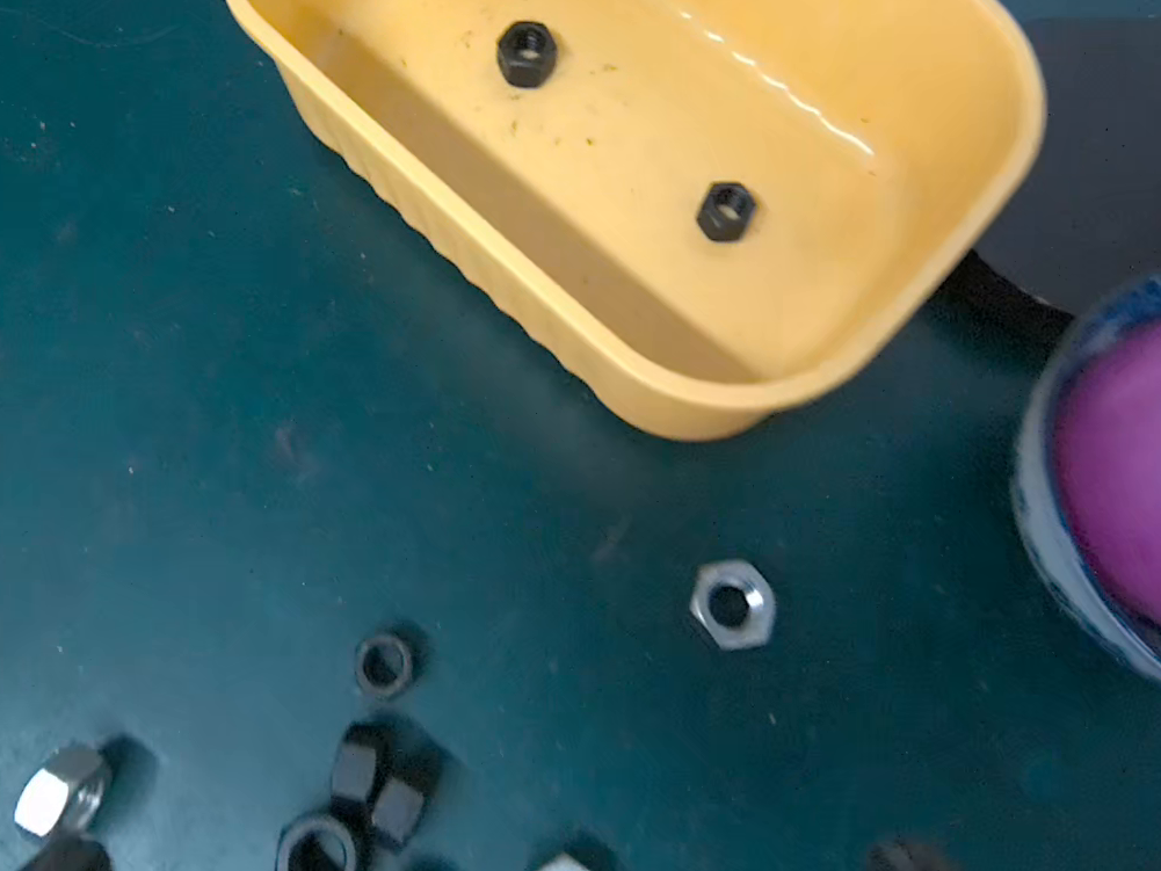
Teleop here, how wide is the small silver nut located at x=731, y=603 so I can set the jaws?
a: 26 mm b: 13 mm c: 51 mm
=> a
Range to the small silver nut located at x=731, y=603?
a: 119 mm b: 253 mm
=> b
Tell me the distance from the viewpoint to the black nut located at x=522, y=48.
a: 164 mm b: 320 mm c: 1219 mm d: 624 mm
=> b
